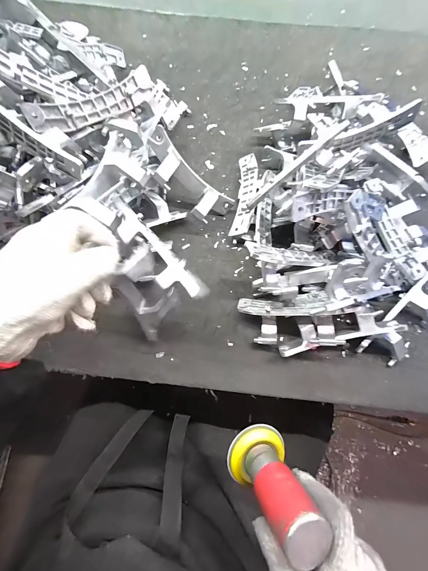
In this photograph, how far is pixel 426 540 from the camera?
1.10 metres

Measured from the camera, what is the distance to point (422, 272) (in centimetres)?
33.0

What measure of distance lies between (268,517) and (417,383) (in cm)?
26.2

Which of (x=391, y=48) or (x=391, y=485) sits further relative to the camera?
(x=391, y=485)

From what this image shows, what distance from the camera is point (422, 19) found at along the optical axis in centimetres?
68.0

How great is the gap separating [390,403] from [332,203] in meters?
0.27

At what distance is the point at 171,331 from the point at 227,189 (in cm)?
25.7

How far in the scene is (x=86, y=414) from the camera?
424 mm

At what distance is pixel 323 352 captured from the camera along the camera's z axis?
334 millimetres

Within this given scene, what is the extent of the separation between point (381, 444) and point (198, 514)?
1011 millimetres

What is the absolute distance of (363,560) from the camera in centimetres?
18.9

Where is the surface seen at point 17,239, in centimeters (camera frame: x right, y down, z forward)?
(-16.0, -3.7, 19.4)

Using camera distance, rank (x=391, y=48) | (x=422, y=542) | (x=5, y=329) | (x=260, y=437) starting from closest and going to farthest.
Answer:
(x=5, y=329)
(x=260, y=437)
(x=391, y=48)
(x=422, y=542)

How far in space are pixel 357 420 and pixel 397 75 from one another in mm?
1145

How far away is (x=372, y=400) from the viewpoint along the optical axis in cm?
31.4

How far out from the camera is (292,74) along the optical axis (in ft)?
1.67

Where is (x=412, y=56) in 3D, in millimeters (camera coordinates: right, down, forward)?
(441, -508, 529)

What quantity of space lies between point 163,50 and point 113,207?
47.7 cm

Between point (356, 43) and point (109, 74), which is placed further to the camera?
point (356, 43)

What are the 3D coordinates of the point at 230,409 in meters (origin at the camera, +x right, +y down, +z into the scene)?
(0.032, 0.240, 0.464)

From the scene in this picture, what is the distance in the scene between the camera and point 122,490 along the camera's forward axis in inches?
13.18

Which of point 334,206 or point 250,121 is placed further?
point 250,121

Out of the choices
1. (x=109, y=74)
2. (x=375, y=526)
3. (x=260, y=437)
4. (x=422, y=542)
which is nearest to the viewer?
(x=260, y=437)
